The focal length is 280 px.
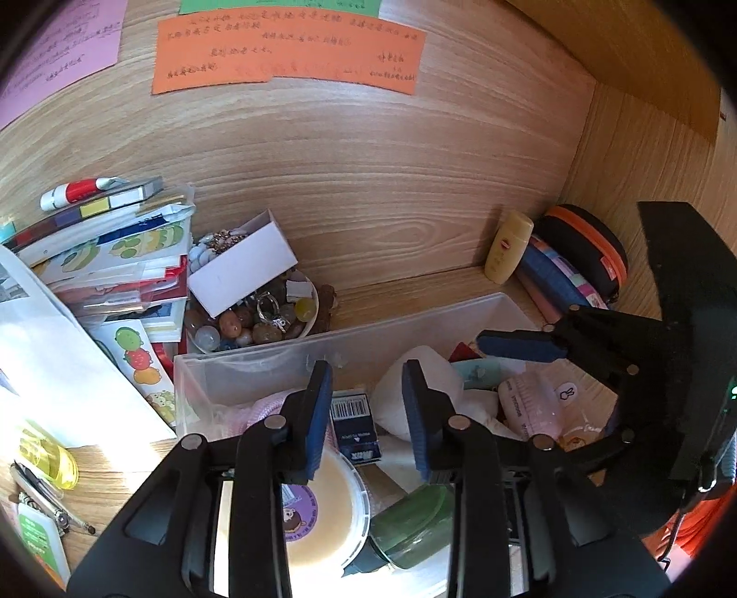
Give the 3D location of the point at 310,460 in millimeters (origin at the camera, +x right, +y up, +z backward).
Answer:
(-16, -47, -70)

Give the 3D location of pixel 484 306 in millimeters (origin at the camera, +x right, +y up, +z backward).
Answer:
(100, -8, -225)

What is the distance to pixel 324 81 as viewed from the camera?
167mm

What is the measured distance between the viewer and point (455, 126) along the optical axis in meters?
0.236

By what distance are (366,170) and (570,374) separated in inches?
9.59

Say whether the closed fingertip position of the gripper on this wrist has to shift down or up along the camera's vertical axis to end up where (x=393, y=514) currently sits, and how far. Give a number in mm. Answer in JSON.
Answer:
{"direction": "down", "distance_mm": 84}

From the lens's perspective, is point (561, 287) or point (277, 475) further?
point (561, 287)

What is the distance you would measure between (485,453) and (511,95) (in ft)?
1.107

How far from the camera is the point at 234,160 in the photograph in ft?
0.598

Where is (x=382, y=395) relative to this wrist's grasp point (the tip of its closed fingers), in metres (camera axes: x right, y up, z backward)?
(0.010, -0.028, -0.044)

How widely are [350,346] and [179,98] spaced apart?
0.719 ft

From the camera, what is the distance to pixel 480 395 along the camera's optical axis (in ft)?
0.581

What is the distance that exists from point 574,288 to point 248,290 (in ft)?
1.177

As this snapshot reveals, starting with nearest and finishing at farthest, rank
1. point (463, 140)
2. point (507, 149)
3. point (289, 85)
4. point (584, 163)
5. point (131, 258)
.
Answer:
1. point (131, 258)
2. point (289, 85)
3. point (463, 140)
4. point (507, 149)
5. point (584, 163)

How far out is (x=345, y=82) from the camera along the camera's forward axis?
173 millimetres

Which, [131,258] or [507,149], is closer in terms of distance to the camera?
[131,258]

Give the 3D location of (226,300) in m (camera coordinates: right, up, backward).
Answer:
(-0.094, -0.002, -0.173)

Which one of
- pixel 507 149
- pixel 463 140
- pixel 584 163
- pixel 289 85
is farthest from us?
pixel 584 163

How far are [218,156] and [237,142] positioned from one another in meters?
0.018

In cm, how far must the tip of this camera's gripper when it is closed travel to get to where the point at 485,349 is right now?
8.8

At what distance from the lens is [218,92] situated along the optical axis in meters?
0.140

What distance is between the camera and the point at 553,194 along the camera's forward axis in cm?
36.5

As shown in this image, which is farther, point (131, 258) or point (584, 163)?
point (584, 163)

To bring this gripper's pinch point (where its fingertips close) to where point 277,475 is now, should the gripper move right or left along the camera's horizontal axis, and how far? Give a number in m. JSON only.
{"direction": "left", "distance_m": 0.024}

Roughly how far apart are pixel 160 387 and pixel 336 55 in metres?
0.266

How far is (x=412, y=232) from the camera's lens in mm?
309

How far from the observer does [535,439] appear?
65mm
